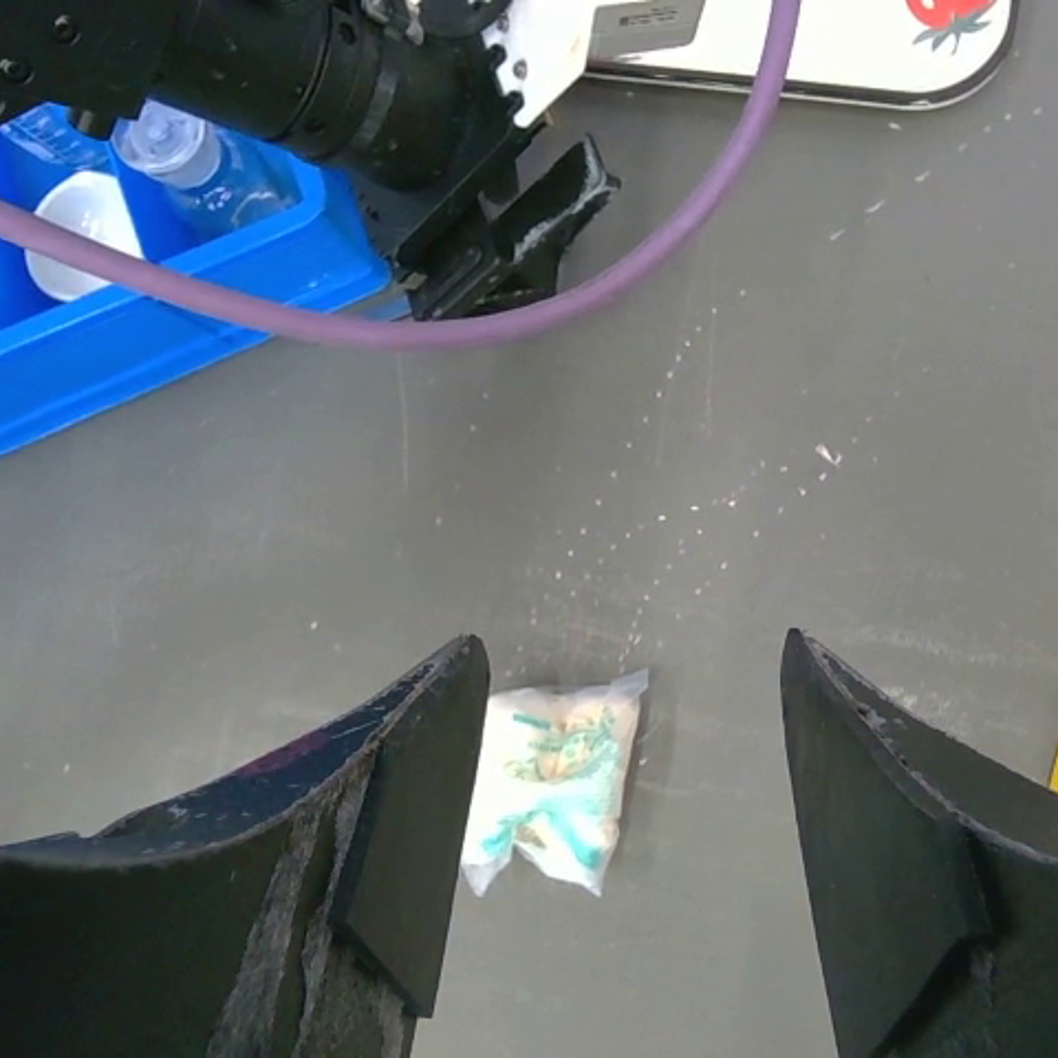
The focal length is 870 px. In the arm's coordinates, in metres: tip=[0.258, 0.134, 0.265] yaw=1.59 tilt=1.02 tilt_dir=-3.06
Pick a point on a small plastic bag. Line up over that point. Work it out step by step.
Small plastic bag: pixel (554, 761)
Spot straight below the gripper: (691, 661)
Error right in the image ≈ -0.058 m
Error up in the image ≈ -0.044 m
Image right, in the arm's axes = (cos(yaw), sin(yaw)) = (cos(1.59), sin(1.59)) = (-0.019, 1.000)
Image up, in the arm's axes = (-sin(yaw), cos(yaw)) = (-1.000, -0.019)
Move = error right × image right + error up × image up = -0.058 × (-0.019, 1.000) + (-0.044) × (-1.000, -0.019) = (0.045, -0.057) m
Goal = tip + move = (0.258, 0.134) + (0.045, -0.057) = (0.303, 0.077) m
Length of the move = √(0.045² + (-0.057)²) = 0.073 m
Already lined up (within 0.02 m)? 0.073 ≥ 0.02, so no
